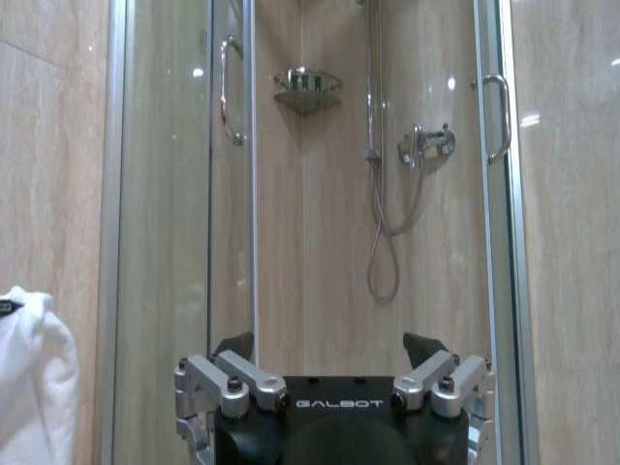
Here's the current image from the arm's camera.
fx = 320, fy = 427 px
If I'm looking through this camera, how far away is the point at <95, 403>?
72.6cm
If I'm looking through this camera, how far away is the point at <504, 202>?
67.3cm
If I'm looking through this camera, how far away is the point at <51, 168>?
69.2cm
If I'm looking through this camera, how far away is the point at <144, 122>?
72.5cm
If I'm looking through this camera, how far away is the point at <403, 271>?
116.5cm
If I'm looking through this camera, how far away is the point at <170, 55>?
67.5cm
